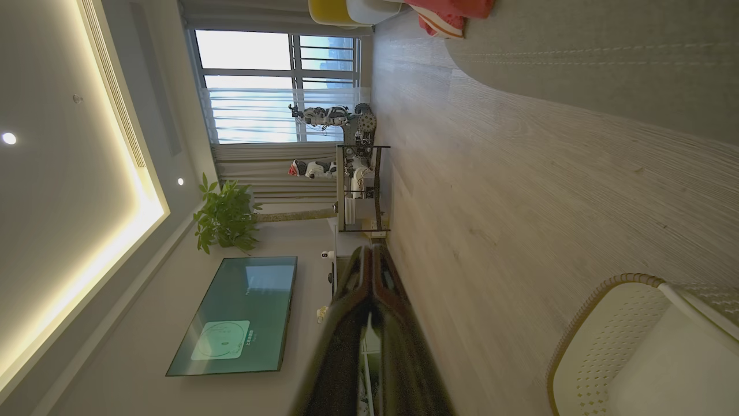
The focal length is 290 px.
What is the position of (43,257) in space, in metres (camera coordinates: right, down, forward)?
(-2.519, 0.383, 2.127)

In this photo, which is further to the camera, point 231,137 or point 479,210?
point 231,137

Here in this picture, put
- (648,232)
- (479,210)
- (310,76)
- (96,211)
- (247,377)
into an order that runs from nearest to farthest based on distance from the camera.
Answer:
(648,232)
(479,210)
(247,377)
(96,211)
(310,76)

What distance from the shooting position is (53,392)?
189.0cm

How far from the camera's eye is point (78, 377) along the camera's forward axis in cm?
203.2

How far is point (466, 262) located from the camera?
1084 millimetres

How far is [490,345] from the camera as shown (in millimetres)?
936

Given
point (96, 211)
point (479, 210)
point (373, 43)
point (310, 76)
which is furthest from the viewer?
point (310, 76)

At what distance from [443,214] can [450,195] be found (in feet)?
0.366

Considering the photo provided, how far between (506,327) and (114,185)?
3.608m

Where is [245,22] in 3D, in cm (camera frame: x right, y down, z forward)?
(-135.9, -205.7, 313.0)

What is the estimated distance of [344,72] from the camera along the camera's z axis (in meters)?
3.665

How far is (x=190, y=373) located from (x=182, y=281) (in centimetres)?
114.1

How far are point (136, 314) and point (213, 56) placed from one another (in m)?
2.966

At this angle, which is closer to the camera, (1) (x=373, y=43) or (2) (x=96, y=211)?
(2) (x=96, y=211)

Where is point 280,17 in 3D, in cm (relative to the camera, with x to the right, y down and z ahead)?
(-96.6, -210.6, 312.5)

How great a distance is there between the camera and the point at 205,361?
6.913 feet

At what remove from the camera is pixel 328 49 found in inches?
138.59

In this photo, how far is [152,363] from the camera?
217.0 centimetres

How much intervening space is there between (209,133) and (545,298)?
4092 mm

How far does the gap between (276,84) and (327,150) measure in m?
1.045

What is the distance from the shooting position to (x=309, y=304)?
2479 mm

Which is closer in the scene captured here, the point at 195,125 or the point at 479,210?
the point at 479,210
